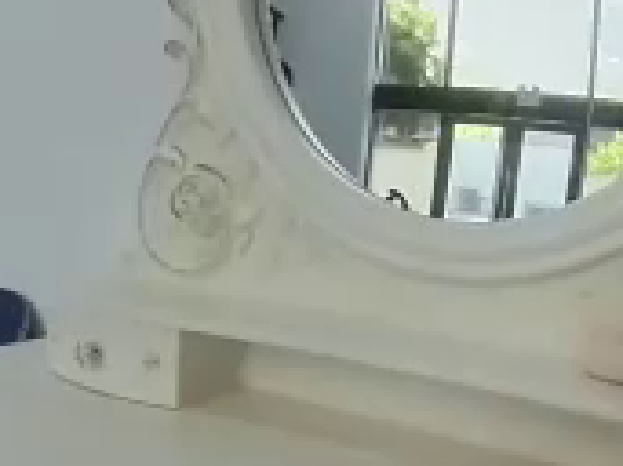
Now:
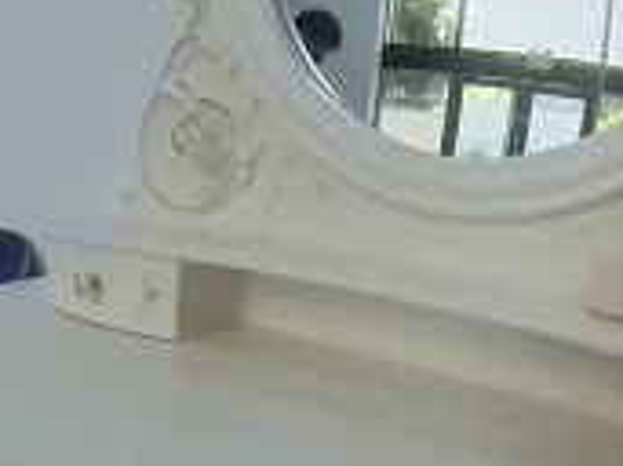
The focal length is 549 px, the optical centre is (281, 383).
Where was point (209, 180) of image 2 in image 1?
[207, 243]
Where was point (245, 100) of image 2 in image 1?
[242, 164]
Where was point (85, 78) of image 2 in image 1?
[82, 139]
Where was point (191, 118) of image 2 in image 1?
[188, 183]
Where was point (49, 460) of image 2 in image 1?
out of view
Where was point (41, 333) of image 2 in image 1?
[42, 400]
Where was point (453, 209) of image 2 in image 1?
[450, 272]
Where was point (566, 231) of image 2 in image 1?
[564, 292]
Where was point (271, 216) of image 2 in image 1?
[270, 280]
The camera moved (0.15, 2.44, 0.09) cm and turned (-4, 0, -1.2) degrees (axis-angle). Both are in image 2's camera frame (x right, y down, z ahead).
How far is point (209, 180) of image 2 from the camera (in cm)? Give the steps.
In image 1: (207, 243)
Lens distortion: too large to triangulate
Depth ≈ 53.4 cm
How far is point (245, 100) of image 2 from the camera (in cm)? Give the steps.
In image 1: (242, 164)
Lens distortion: too large to triangulate
Depth ≈ 49.4 cm
